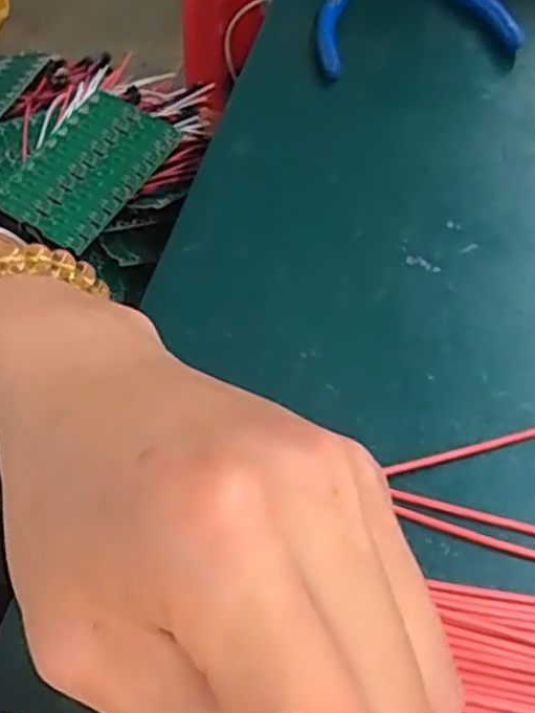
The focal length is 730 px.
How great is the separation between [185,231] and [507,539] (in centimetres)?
16.9

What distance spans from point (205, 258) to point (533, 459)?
14.4 cm

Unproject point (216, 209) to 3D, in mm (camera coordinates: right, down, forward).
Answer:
(-22, -62, 305)

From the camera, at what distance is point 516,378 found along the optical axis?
9.74 inches

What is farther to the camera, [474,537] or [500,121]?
[500,121]

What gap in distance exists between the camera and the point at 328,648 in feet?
0.351

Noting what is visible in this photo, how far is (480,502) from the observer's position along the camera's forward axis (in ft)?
0.723

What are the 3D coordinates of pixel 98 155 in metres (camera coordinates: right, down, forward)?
(-0.136, -0.162, 0.579)

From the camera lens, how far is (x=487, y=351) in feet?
0.829

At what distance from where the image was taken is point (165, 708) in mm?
124

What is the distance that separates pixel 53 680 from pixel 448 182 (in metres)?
0.249

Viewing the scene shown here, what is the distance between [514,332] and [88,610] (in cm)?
18.7

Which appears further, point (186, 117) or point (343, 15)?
point (186, 117)

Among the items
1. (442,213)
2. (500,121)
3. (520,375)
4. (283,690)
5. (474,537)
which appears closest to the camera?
(283,690)

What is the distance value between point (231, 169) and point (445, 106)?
0.107 metres

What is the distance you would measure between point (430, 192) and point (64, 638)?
237 millimetres

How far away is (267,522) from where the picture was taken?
0.346ft

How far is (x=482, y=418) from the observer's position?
0.783 feet

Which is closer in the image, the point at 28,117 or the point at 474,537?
the point at 474,537

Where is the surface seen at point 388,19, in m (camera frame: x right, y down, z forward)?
(0.063, -0.176, 0.384)

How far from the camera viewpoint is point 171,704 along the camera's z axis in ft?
0.407

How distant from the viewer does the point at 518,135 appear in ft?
1.051

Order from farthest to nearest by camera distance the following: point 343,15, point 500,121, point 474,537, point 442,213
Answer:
1. point 343,15
2. point 500,121
3. point 442,213
4. point 474,537
